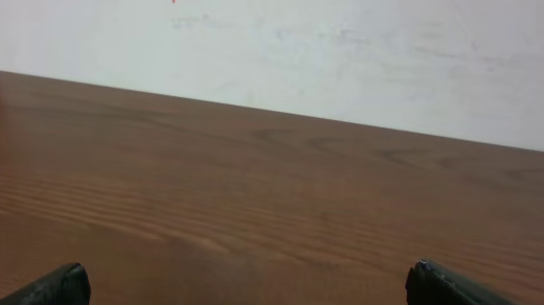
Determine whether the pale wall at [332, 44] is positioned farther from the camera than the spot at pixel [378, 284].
Yes.
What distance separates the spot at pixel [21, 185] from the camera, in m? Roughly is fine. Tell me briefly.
The z-distance from the camera to the spot at pixel [21, 185] is 0.35 m.
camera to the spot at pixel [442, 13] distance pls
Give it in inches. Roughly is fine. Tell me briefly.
The spot at pixel [442, 13] has a depth from the camera of 21 in.
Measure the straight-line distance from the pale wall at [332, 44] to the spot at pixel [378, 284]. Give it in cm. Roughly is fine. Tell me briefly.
Straight-line distance, the pale wall at [332, 44] to the spot at pixel [378, 284]: 38 cm.
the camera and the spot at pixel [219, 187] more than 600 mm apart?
No.
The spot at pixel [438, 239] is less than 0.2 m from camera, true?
No.
